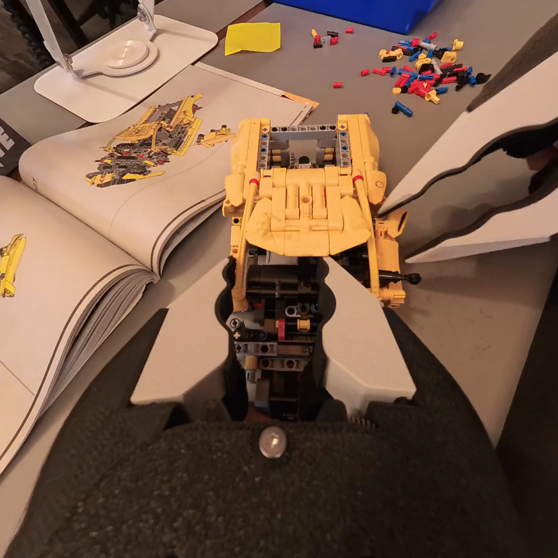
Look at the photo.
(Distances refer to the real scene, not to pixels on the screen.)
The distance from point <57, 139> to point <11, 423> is 0.252 m.
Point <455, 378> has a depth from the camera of 0.156 m.
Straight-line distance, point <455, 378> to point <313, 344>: 0.101 m.
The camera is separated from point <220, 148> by 0.251 m.
